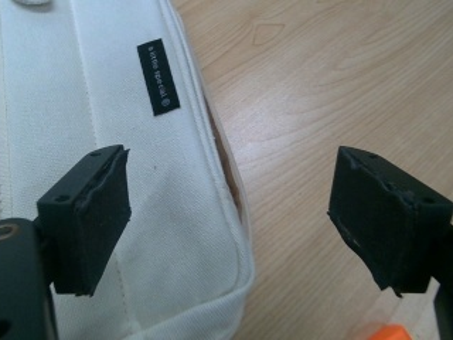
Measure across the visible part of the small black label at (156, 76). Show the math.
Real span ≈ 1.5 cm
Endpoints: (146, 80), (170, 73)
Span in the image = √((170 - 146)² + (80 - 73)²) = 25 px
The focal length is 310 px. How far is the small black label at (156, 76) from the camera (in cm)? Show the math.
Depth = focal length × real span / span in the image = 310 × 1.5 / 25 = 18.6 cm
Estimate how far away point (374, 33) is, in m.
0.23
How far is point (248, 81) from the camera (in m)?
0.20
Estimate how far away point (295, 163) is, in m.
0.18
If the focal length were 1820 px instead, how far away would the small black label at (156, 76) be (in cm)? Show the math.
Depth = focal length × real span / span in the image = 1820 × 1.5 / 25 = 109.2 cm
